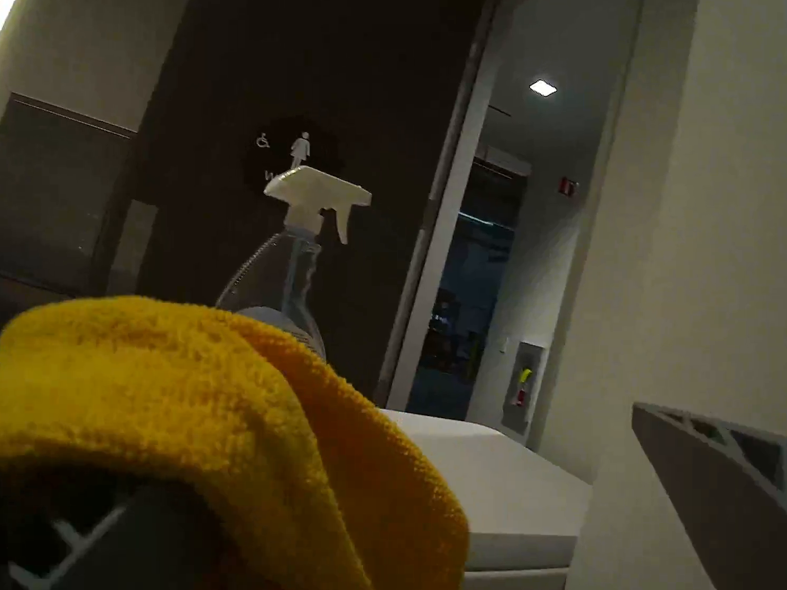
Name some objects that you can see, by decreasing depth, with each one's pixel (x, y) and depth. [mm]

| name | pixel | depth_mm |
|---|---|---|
| round restroom sign | [279, 145] | 1527 |
| clear spray bottle | [271, 287] | 429 |

